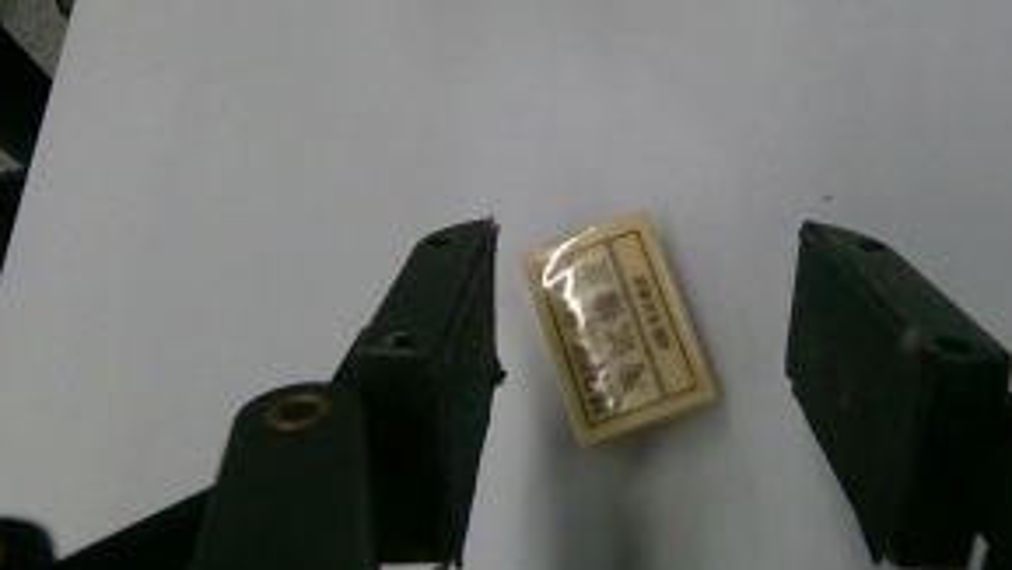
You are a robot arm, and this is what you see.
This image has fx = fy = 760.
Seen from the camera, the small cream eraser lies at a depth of 0.119m.
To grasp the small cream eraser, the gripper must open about 0.023m.
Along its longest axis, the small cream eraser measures 0.033m.
